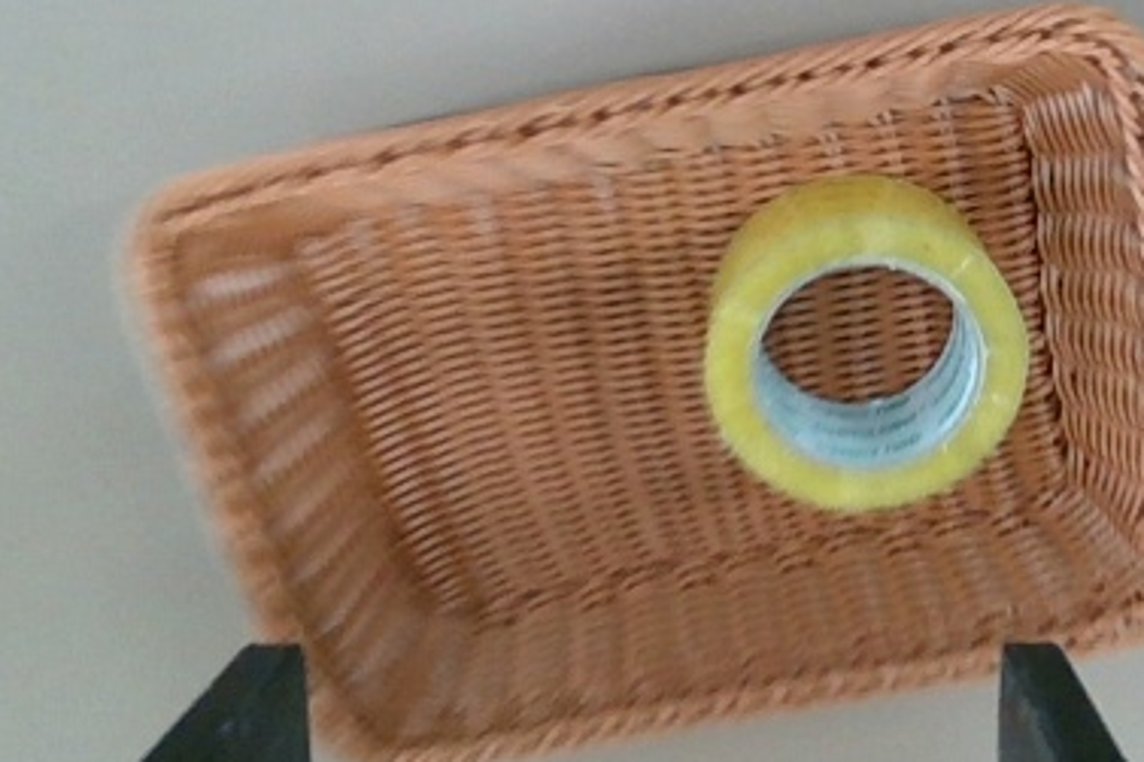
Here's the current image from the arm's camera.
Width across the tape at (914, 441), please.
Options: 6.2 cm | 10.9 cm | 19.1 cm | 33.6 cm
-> 10.9 cm
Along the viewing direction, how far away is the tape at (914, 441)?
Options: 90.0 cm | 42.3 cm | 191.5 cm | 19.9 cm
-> 42.3 cm
